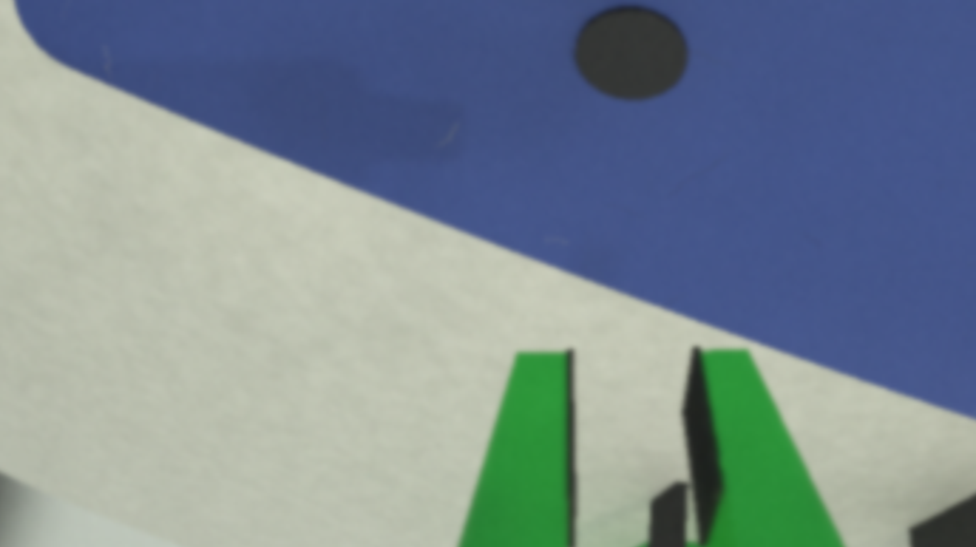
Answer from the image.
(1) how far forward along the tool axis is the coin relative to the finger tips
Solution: Approx. 6.2 cm.
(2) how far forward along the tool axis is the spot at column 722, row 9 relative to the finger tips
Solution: Approx. 6.0 cm.
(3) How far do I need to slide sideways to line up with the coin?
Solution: 0.4 cm to the right.
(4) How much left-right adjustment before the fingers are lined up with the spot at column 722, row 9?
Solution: 2.0 cm to the right.
